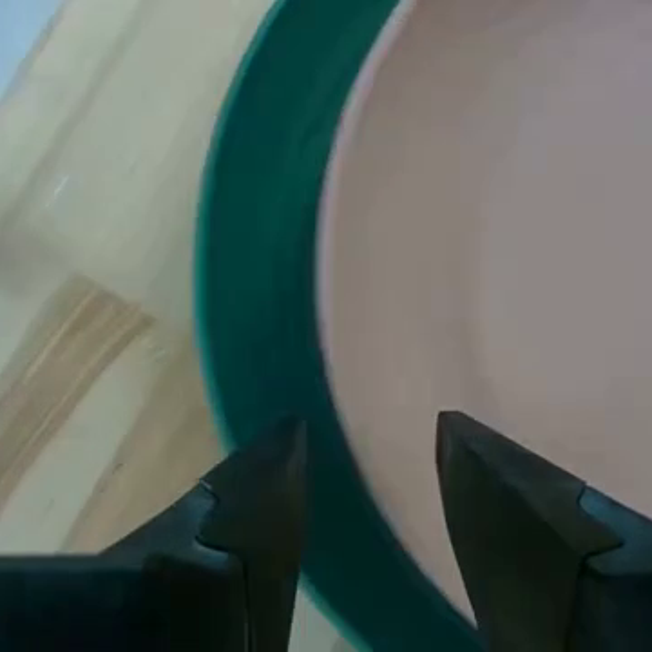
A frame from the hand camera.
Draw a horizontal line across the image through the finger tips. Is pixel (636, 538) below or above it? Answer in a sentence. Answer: In the image, pixel (636, 538) is below the finger tips.
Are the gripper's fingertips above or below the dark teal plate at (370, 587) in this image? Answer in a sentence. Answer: The gripper's fingertips appear above the dark teal plate at (370, 587) in the image.
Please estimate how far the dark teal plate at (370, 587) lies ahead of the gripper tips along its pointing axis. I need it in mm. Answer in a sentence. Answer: Along where the gripper points, the separation between its tips and the dark teal plate at (370, 587) is 17 millimetres.
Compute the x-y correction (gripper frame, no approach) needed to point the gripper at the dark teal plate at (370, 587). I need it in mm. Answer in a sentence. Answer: The alignment correction needed for the dark teal plate at (370, 587) in the gripper's own frame is 2 millimetres to the right and 53 millimetres down.
